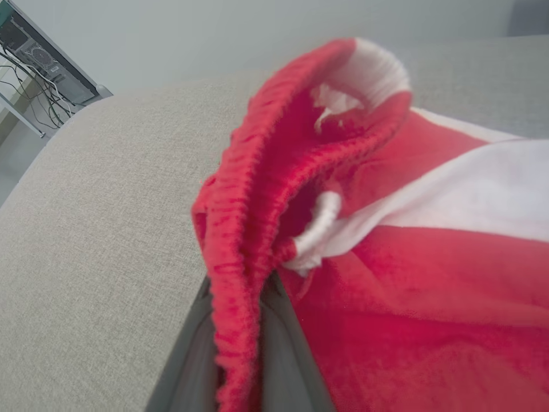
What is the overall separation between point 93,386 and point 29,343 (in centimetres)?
10.2

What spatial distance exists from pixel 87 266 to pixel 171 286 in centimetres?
10.7

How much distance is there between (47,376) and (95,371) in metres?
0.057

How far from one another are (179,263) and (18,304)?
0.673 feet

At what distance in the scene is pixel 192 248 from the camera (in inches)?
7.91

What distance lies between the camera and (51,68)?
0.937 metres

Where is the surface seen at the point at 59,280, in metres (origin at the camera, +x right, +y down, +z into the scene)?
(-0.203, 0.071, 0.241)

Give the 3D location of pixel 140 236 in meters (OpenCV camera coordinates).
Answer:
(-0.114, 0.026, 0.228)

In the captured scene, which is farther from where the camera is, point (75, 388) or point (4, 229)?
point (4, 229)

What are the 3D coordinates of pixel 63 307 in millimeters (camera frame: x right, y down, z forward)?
(-182, 89, 220)

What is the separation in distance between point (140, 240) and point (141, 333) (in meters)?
0.079

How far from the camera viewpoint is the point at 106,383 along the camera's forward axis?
0.171m

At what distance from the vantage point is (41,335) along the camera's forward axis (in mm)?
215

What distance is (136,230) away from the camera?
235mm

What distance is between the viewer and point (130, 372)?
16.8 cm

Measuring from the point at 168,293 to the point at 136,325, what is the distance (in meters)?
0.032

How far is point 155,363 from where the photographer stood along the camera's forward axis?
0.540ft

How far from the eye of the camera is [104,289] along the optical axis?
21.3cm

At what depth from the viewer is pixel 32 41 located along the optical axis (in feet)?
2.782
